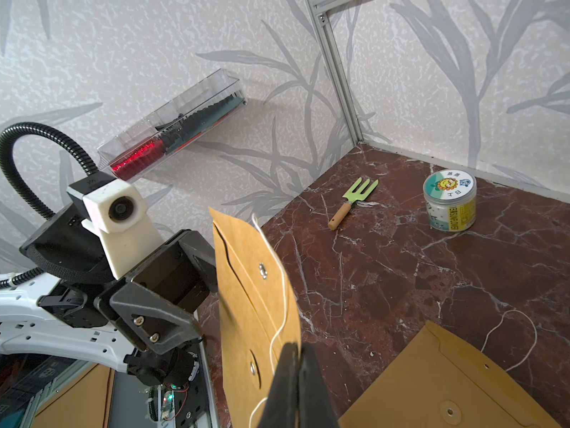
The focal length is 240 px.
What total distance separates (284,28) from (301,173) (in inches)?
15.41

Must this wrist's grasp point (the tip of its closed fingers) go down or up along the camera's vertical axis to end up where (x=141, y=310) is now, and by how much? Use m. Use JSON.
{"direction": "down", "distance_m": 0.019}

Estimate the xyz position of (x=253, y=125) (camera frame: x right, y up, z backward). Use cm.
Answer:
(-9.1, 24.5, -71.8)

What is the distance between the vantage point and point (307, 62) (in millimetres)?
710

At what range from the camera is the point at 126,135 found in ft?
1.963

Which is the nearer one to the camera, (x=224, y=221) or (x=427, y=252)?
(x=224, y=221)

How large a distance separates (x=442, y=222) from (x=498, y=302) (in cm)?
15.3

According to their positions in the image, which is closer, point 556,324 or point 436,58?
point 556,324

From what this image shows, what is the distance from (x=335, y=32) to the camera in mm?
669

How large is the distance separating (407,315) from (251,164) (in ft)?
1.862

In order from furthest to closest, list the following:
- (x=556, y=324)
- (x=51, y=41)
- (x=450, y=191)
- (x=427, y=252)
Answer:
(x=51, y=41)
(x=427, y=252)
(x=450, y=191)
(x=556, y=324)

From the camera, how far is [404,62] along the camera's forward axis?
1.793 feet

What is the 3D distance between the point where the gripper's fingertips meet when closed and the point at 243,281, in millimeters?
57

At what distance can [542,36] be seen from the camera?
33.9 centimetres

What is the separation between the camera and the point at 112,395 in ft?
1.981

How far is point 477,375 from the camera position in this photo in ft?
1.024

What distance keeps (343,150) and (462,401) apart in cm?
73.3

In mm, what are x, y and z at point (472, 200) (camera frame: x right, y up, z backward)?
(337, 23, -415)

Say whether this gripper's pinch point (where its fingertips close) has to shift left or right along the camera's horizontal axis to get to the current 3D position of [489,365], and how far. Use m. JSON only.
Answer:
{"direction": "right", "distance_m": 0.260}

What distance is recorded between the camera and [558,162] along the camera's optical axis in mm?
410

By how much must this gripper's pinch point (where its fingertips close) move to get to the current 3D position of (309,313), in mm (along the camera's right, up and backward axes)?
(47, -143, -406)

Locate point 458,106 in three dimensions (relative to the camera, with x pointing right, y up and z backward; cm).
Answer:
(37.5, 21.5, -50.2)

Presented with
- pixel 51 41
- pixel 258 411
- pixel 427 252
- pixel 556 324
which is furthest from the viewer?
pixel 51 41

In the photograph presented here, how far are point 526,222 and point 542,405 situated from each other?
0.270 meters

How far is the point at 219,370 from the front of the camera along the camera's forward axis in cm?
51.7

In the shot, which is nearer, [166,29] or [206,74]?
[166,29]

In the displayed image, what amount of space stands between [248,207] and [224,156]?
6.95 inches
